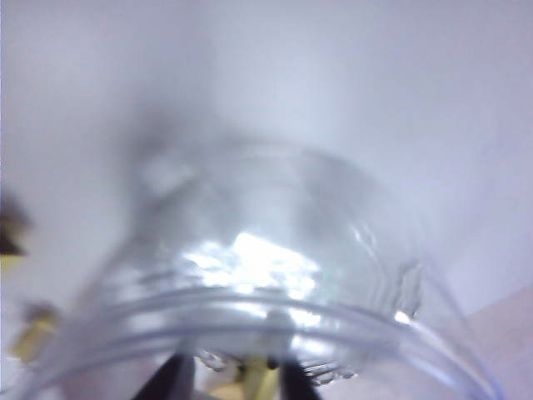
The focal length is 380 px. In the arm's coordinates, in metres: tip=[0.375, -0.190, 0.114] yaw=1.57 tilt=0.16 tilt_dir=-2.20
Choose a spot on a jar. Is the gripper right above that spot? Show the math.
Jar: pixel (275, 275)
Where the gripper would land: (257, 280)
Gap right in the picture ~ 0.006 m
Gap up in the picture ~ 0.002 m
Picture right, in the arm's axes = (cos(yaw), sin(yaw)) = (cos(1.57), sin(1.57)) = (0.001, 1.000)
Picture up, in the arm's axes = (-sin(yaw), cos(yaw)) = (-1.000, 0.001)
Move = gap right * picture right + gap up * picture up = 0.006 * (0.001, 1.000) + 0.002 * (-1.000, 0.001) = (-0.002, 0.006) m
Goal = tip + move = (0.375, -0.190) + (-0.002, 0.006) = (0.373, -0.184) m
Length of the move = sqrt((-0.002)**2 + 0.006**2) = 0.006 m
Lined up (within 0.02 m)? 0.006 < 0.02, so yes
